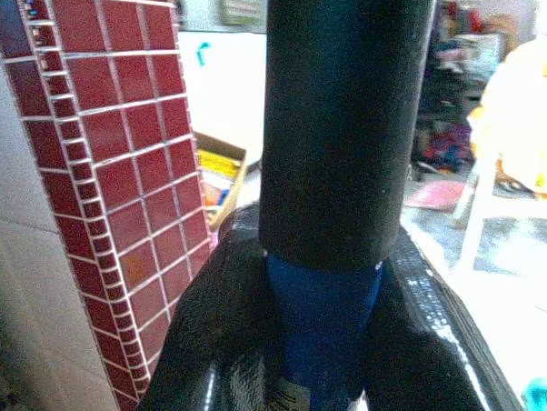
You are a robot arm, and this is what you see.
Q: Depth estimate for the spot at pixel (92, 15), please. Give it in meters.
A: Seen from the camera, the spot at pixel (92, 15) lies at a depth of 0.333 meters.
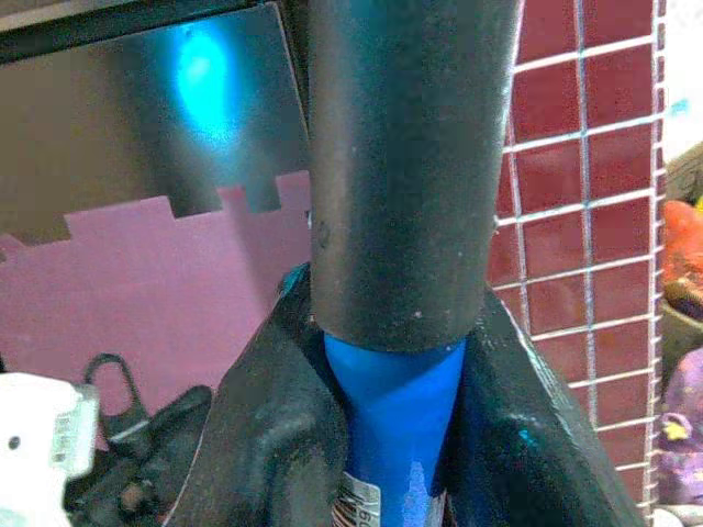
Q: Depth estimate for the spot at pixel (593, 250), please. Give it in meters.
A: Seen from the camera, the spot at pixel (593, 250) lies at a depth of 0.322 meters.
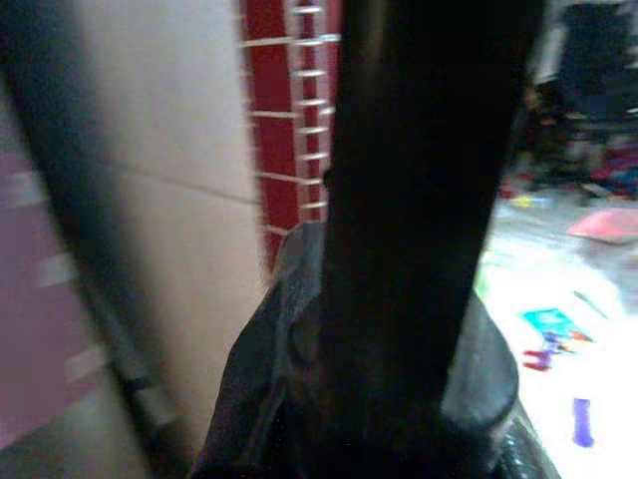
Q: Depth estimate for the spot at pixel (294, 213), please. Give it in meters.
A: Seen from the camera, the spot at pixel (294, 213) lies at a depth of 0.358 meters.
